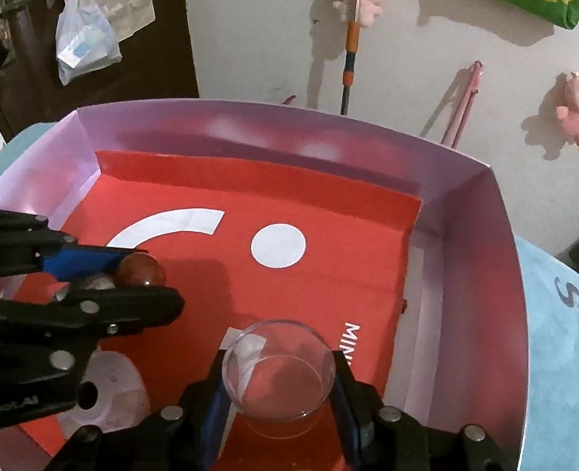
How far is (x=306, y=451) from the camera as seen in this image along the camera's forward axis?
0.336 feet

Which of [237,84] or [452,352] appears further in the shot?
[237,84]

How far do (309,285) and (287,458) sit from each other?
9.0cm

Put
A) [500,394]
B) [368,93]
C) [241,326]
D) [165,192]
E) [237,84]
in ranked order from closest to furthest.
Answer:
[500,394] → [241,326] → [165,192] → [368,93] → [237,84]

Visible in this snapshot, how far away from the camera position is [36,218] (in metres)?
0.11

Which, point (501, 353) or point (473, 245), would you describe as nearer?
point (501, 353)

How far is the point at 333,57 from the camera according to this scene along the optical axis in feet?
2.89

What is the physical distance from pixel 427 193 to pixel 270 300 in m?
0.11

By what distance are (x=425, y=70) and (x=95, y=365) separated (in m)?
1.05

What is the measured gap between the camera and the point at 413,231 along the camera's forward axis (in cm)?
18.4

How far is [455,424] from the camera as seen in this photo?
3.41 inches

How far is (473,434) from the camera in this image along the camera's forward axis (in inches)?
2.17

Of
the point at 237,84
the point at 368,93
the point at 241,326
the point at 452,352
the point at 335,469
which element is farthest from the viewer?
the point at 237,84

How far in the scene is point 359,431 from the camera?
0.213 ft

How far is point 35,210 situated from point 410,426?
0.28m

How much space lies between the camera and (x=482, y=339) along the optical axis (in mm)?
97

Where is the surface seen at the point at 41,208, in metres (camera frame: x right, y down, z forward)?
(-0.202, -0.033, 0.177)

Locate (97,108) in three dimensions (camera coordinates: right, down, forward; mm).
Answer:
(-152, -111, 186)

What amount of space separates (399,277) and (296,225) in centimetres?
7.0

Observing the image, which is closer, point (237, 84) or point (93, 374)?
point (93, 374)

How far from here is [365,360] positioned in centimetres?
13.0

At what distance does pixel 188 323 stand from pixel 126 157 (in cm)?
14.6

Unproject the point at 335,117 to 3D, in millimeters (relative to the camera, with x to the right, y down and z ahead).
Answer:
(25, -65, 151)
